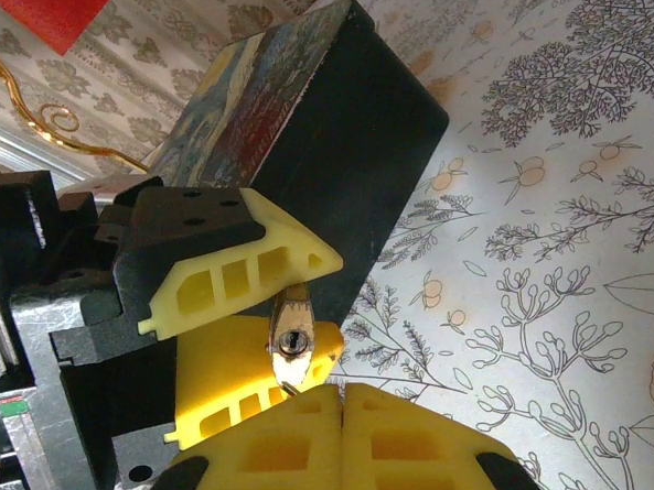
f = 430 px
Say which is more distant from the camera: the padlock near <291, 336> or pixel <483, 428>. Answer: pixel <483, 428>
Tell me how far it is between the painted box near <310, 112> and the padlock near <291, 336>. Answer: about 0.102 m
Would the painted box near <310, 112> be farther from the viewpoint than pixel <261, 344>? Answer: yep
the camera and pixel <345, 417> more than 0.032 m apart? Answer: yep
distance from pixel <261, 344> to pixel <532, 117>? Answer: about 0.161 m
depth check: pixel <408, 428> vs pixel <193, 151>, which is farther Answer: pixel <193, 151>
